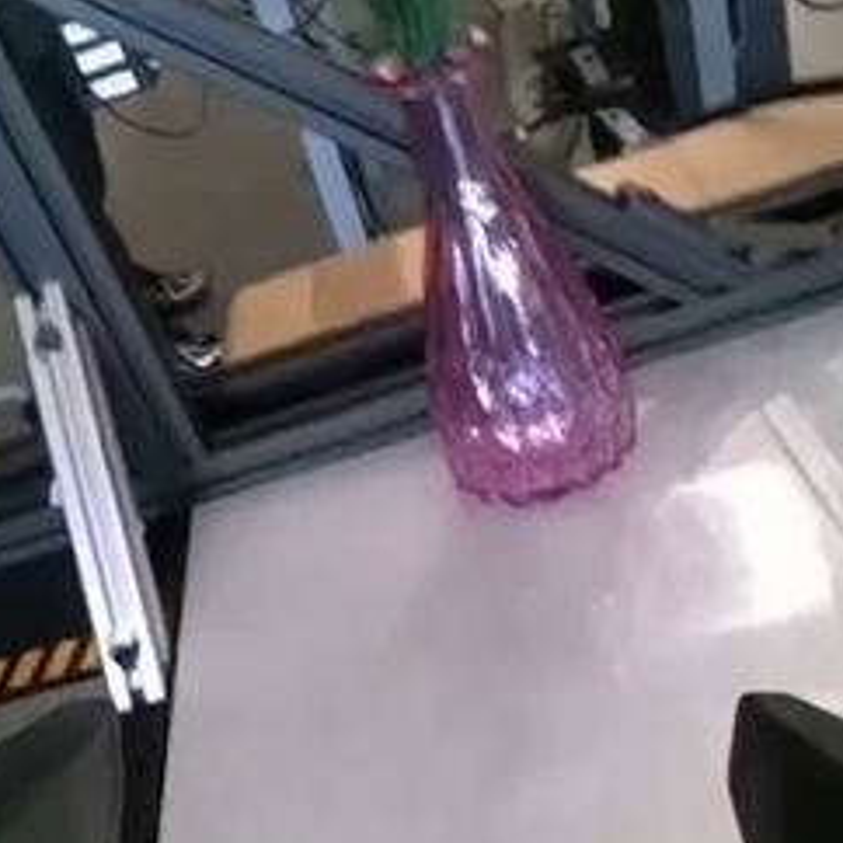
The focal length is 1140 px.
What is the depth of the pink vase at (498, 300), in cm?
36.2
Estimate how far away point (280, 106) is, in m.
0.372
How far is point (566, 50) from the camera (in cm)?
223.3
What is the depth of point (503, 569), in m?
0.373
